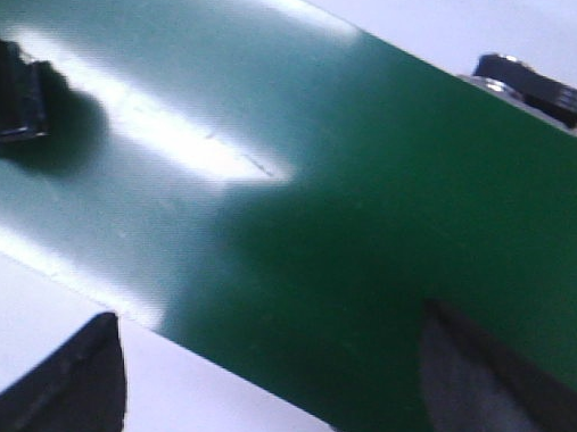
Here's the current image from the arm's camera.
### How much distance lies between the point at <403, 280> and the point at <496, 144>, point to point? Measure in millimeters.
about 65 millimeters

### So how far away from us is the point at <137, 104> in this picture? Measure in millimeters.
about 222 millimeters

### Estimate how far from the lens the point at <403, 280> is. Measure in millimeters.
about 228 millimeters

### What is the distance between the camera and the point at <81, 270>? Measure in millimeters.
about 224 millimeters

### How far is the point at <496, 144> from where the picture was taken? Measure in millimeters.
about 226 millimeters

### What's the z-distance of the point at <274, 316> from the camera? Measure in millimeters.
about 227 millimeters

